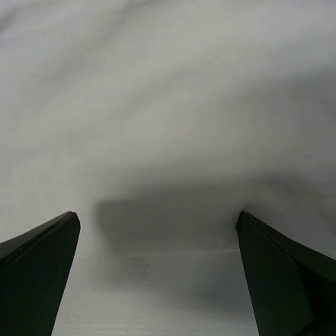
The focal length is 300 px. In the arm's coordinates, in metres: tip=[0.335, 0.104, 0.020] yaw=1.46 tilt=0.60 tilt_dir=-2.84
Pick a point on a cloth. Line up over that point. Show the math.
Cloth: at (171, 92)
Where the gripper would land: (163, 212)
Gap right in the image ≈ 0.004 m
Gap up in the image ≈ 0.061 m
Image right, in the arm's axes = (cos(yaw), sin(yaw)) = (cos(1.46), sin(1.46)) = (0.111, 0.994)
Image up, in the arm's axes = (-sin(yaw), cos(yaw)) = (-0.994, 0.111)
Move = gap right × image right + gap up × image up = 0.004 × (0.111, 0.994) + 0.061 × (-0.994, 0.111) = (-0.060, 0.011) m
Goal = tip + move = (0.335, 0.104) + (-0.060, 0.011) = (0.275, 0.115) m
Distance to move = √((-0.060)² + 0.011²) = 0.061 m
Lined up before the move (within 0.02 m)? 0.061 ≥ 0.02, so no
